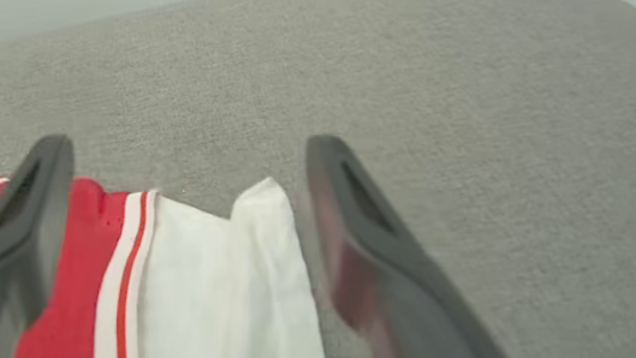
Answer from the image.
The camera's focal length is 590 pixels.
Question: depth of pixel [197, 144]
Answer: ~31 centimetres

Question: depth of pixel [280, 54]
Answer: ~37 centimetres

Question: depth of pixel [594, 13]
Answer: ~41 centimetres

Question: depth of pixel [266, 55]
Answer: ~37 centimetres

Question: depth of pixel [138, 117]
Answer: ~33 centimetres

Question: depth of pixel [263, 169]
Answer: ~30 centimetres

